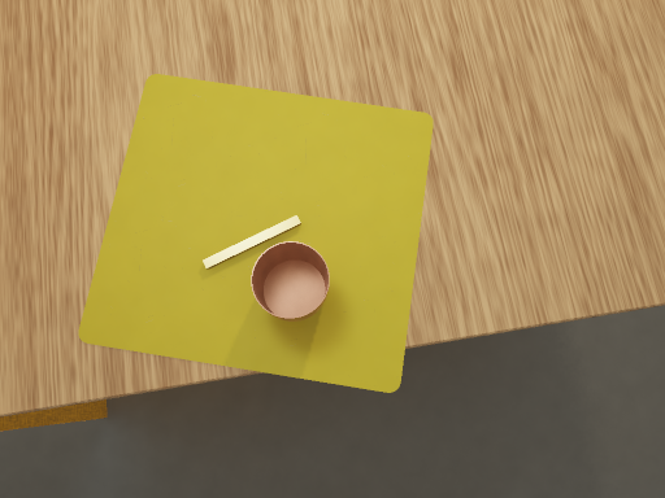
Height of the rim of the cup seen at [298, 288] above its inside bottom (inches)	2.8
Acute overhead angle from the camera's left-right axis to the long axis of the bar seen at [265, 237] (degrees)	27
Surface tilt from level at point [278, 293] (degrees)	0
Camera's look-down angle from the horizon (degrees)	76
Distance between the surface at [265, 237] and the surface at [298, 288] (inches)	3.2
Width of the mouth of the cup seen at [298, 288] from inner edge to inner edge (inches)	3.6
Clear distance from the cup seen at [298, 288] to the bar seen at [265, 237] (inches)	1.3
